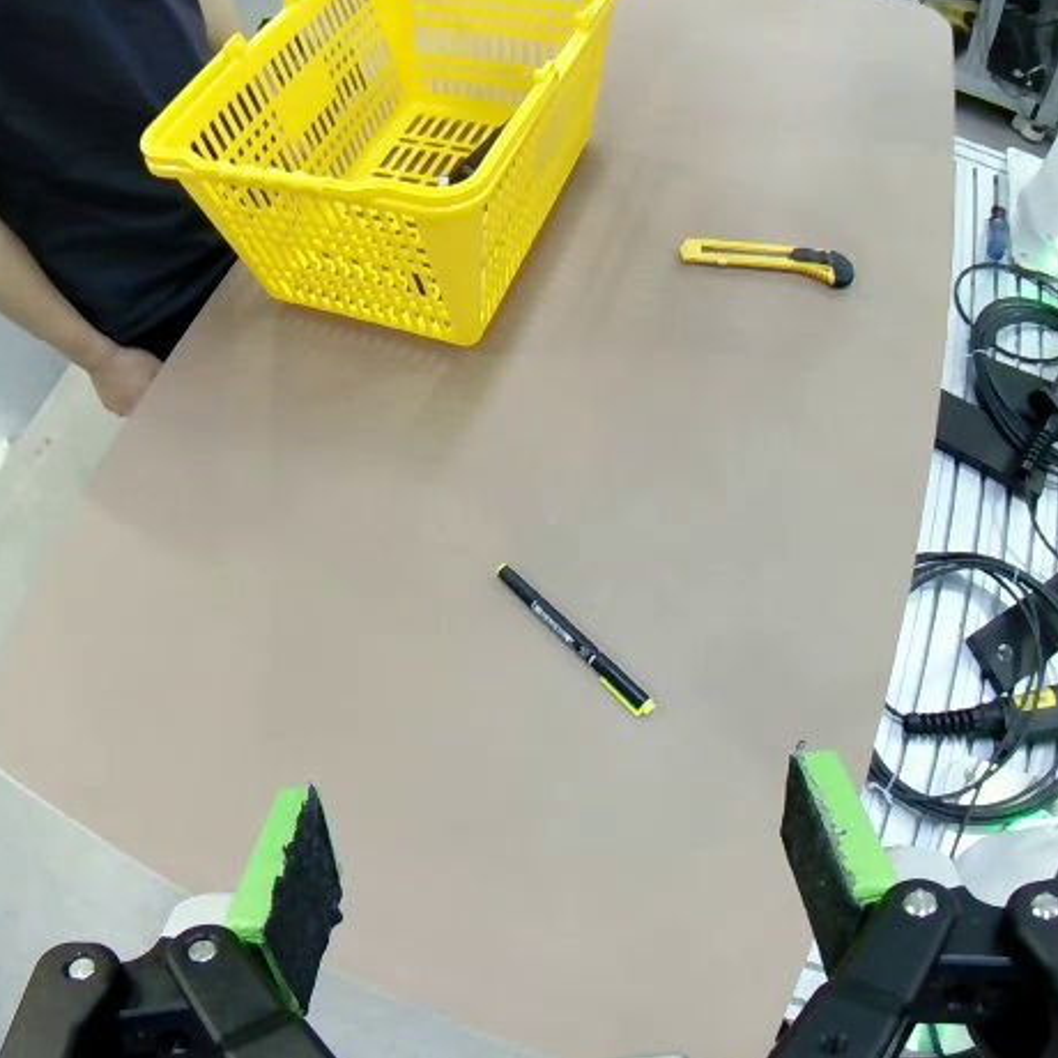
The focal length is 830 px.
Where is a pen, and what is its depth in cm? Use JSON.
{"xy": [601, 663], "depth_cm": 50.6}
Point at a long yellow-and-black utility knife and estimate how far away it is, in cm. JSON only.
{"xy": [824, 265], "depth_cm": 62.2}
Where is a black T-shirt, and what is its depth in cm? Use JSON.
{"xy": [37, 74], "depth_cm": 56.9}
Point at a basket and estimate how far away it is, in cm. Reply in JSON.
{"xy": [318, 139], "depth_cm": 64.9}
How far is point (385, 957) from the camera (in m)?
0.444
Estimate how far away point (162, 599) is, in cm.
55.4
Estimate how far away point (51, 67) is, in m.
0.572
